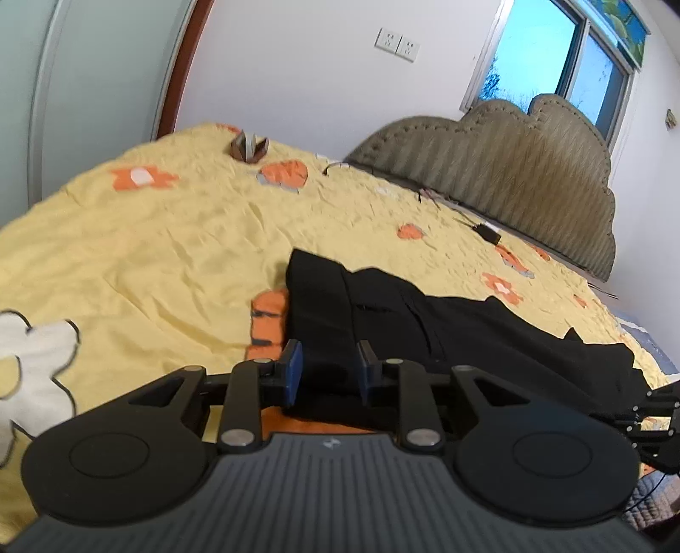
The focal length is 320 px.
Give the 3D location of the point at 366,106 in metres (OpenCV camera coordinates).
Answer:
(0.142, -0.655, 1.154)

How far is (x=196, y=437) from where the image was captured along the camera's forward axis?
0.188 feet

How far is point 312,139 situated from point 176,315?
1.155 metres

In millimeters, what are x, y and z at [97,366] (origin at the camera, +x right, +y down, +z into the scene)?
(-128, 53, 133)

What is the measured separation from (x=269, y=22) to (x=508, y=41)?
1.107m

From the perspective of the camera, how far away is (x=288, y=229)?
382 millimetres

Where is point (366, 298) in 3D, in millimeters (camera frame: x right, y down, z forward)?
(29, 23, 253)

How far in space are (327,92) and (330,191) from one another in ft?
2.466

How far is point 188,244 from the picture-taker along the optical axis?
10.55 inches

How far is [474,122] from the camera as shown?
117.4 cm

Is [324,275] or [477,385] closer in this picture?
[477,385]

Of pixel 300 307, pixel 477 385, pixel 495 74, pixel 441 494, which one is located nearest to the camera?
pixel 441 494

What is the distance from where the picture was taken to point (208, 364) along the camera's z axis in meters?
0.176

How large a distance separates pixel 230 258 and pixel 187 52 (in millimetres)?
1153

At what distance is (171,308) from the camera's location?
19.6 cm

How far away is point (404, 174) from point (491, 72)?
699 mm

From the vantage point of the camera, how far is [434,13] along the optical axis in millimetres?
951

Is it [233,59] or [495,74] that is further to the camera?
[495,74]

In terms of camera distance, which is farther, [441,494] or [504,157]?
[504,157]

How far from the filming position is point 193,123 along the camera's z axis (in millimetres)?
1115

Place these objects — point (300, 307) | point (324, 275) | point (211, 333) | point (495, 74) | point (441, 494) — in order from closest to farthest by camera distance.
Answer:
1. point (441, 494)
2. point (211, 333)
3. point (300, 307)
4. point (324, 275)
5. point (495, 74)

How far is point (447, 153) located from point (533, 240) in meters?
0.766

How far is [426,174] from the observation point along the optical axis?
1.278 metres
